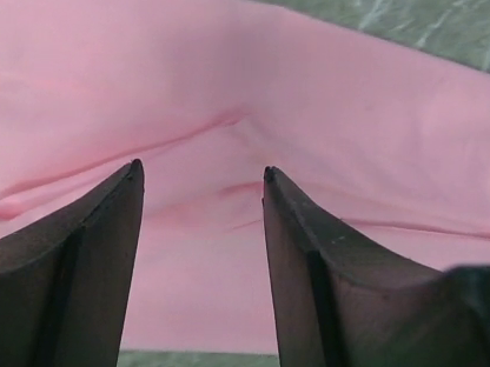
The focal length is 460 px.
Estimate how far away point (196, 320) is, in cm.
31.5
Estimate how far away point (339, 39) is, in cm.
30.6
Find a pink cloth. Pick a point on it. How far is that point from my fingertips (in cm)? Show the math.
Where the fingertips would meet: pixel (202, 175), depth ~ 14.9 cm
Pink cloth: pixel (83, 64), depth ~ 27.0 cm
Ahead = object depth - fingertip depth = 27.0 - 14.9 = 12.1 cm
Right of the fingertips ~ -7.5 cm
Down from the fingertips ~ -5.1 cm
Distance = sqrt(ahead**2 + right**2 + down**2) = sqrt(12.1**2 + (-7.5)**2 + (-5.1)**2) = 15.1 cm
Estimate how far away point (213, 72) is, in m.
0.29
